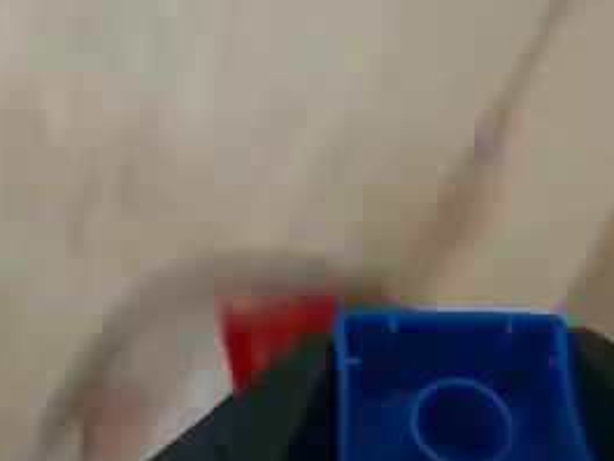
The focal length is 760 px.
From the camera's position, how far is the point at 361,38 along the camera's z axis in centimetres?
21.7

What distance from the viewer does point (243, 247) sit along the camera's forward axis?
0.729 feet

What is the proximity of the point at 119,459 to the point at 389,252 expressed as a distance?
0.331ft

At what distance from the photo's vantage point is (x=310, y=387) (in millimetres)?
83

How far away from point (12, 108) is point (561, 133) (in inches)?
6.24

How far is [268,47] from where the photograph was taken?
0.22m

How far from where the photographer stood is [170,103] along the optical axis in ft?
0.72

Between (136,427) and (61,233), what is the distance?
61 mm

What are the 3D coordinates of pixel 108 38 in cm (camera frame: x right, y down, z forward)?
(-5.6, -5.5, 22.0)

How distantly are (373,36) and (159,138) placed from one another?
0.07m

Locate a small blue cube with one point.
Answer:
[454, 445]

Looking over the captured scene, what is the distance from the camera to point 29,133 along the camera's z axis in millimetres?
222

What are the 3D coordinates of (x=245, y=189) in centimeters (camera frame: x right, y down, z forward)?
(-1.7, -1.2, 22.1)

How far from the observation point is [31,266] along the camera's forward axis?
0.738 feet

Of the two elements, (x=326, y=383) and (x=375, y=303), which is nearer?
(x=326, y=383)

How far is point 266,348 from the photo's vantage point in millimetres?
210

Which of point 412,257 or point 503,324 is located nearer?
point 503,324

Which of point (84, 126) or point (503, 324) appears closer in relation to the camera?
point (503, 324)
